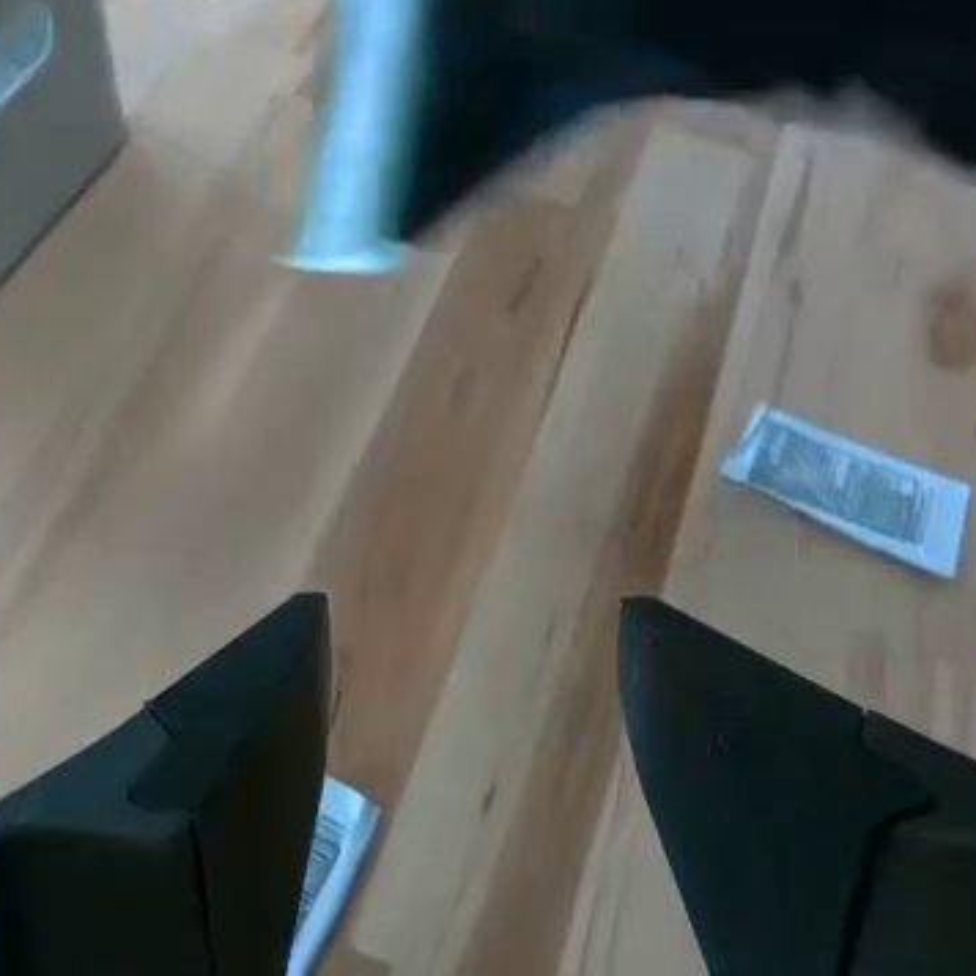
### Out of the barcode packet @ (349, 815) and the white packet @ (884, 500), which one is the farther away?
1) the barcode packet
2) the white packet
2)

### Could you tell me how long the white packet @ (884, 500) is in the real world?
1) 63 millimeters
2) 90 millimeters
1)

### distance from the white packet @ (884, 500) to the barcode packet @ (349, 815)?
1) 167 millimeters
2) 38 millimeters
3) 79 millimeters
1)

